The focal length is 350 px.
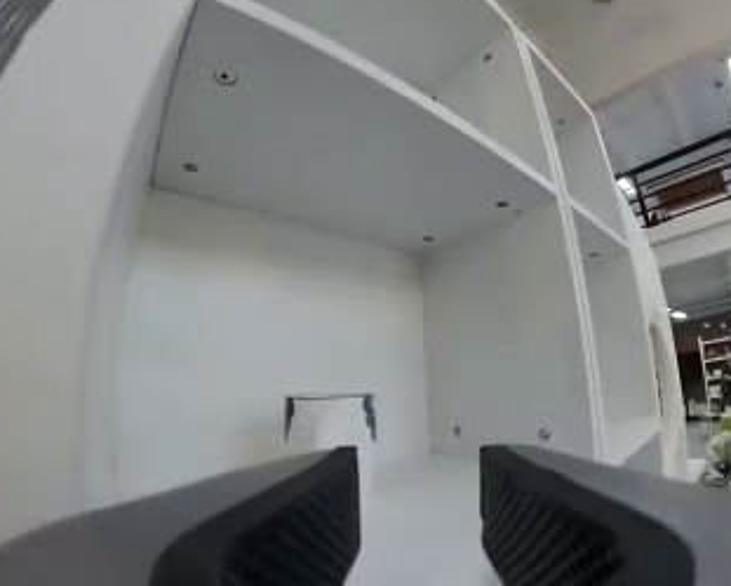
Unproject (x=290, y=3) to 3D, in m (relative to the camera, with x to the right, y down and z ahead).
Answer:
(-0.121, -0.410, 0.421)

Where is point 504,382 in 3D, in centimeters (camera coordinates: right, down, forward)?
(16.5, 11.0, 39.9)

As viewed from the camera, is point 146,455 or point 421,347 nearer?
point 146,455

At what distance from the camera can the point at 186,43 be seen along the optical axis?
0.19m

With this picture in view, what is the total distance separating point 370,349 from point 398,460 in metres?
0.15

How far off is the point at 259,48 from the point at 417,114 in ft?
0.41

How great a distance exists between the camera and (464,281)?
1.552 feet

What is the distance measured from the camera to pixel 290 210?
410mm

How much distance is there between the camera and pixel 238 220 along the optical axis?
0.40m

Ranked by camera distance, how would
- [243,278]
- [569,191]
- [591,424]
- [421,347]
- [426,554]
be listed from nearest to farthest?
[426,554], [591,424], [243,278], [421,347], [569,191]

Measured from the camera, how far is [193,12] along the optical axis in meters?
0.16

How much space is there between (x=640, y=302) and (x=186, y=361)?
665 mm

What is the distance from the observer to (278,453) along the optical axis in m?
0.37

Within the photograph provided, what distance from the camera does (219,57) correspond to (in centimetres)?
20.0

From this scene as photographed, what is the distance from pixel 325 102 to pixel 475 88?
14.68 inches

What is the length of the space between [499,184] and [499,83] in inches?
9.09

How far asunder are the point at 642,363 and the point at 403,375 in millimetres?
405

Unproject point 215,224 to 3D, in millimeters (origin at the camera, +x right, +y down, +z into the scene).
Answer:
(-169, -74, 383)

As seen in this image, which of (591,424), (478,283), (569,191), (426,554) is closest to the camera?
(426,554)

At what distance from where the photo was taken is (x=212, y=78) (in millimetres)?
217

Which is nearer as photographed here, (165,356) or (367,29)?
(165,356)

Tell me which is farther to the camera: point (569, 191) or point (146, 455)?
point (569, 191)

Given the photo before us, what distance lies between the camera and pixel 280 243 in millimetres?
425
